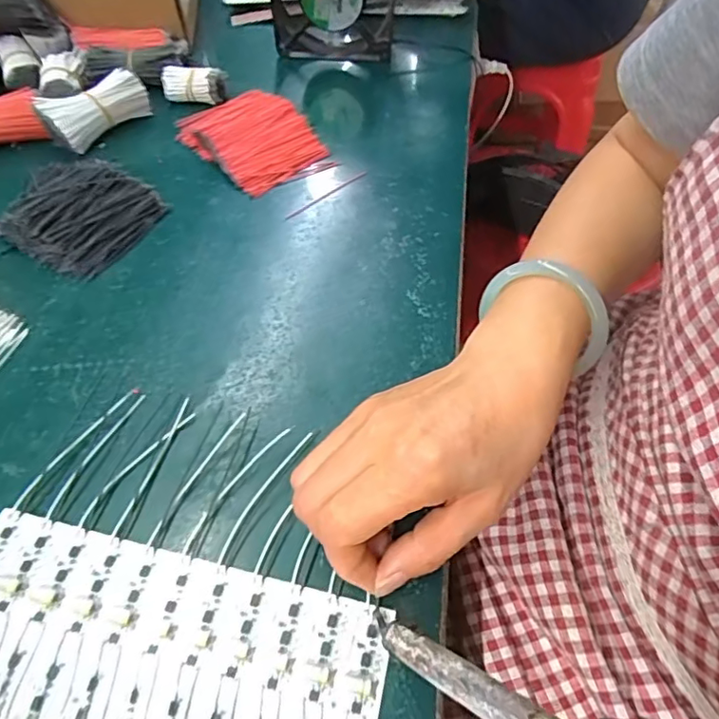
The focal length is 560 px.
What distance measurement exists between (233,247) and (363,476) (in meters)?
0.234

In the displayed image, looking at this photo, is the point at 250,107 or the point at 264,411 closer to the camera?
the point at 264,411

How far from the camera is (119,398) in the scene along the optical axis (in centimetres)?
32.1

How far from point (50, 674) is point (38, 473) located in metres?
0.099

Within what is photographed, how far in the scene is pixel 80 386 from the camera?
1.073 feet

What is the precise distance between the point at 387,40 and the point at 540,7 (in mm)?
708

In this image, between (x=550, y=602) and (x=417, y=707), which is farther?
(x=550, y=602)

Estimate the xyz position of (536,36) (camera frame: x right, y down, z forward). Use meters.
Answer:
(0.355, -0.650, 1.090)

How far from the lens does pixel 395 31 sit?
21.85 inches

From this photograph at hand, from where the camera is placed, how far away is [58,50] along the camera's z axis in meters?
0.516

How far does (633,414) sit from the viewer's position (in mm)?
312

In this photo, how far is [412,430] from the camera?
0.226m

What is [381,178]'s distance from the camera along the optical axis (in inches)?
17.48

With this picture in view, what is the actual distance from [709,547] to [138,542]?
0.859 ft

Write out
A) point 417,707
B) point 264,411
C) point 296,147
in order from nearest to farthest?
point 417,707 < point 264,411 < point 296,147

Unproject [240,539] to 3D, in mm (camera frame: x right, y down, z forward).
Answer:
(-57, 86, 273)

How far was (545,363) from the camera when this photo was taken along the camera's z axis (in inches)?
10.01

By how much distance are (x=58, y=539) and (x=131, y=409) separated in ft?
0.248

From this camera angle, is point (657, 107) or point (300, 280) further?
point (300, 280)

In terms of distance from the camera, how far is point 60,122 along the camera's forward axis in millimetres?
453

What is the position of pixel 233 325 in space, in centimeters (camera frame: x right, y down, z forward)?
(-8.1, -2.2, 35.5)

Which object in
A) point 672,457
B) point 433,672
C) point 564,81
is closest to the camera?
point 433,672

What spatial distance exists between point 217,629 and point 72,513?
0.311ft
